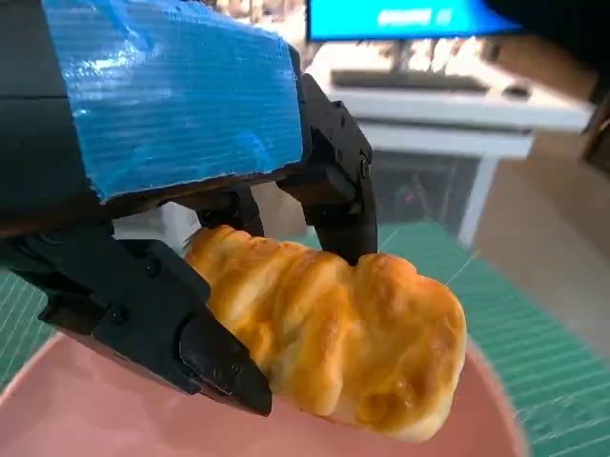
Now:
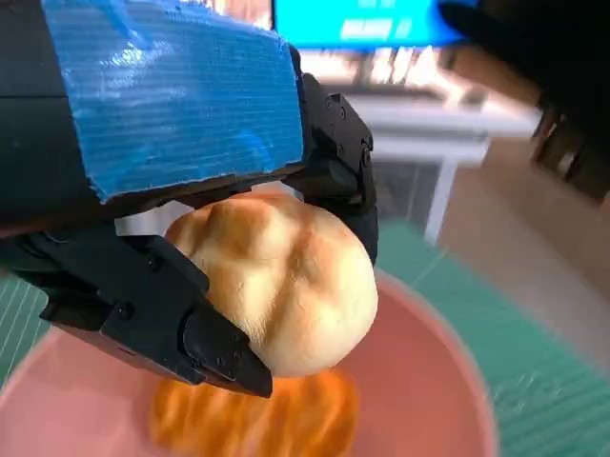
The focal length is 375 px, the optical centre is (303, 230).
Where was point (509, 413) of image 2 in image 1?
[538, 440]
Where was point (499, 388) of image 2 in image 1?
[529, 414]
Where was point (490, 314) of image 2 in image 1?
[523, 327]
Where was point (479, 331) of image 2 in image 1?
[510, 346]
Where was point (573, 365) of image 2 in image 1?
out of view
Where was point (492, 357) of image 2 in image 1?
[523, 376]
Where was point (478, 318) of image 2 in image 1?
[510, 331]
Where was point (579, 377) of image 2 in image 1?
out of view
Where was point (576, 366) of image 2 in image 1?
out of view
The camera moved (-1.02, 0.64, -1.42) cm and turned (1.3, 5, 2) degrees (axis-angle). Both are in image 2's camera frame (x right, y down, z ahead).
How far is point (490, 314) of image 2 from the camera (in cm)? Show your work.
Same point in image 1: (523, 327)
Lens distortion: small
Corrected for the turn = (523, 327) rotated by (-1.3, -5, -2) degrees = (485, 325)
Parallax in y = 325 - 314 = 11 px
Pixels from centre = 325 - 230 = 95 px
Depth = (focal length * move down - pixels from centre * move ahead) / parallax = (375 * 0.64 - 95 * (-1.42)) / 11 = (240 - (-134.9)) / 11 = 374.9 / 11 = 34.1 cm
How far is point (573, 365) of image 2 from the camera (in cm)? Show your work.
Same point in image 1: out of view, so can't triangulate
Depth by eye ≈ 29.3 cm
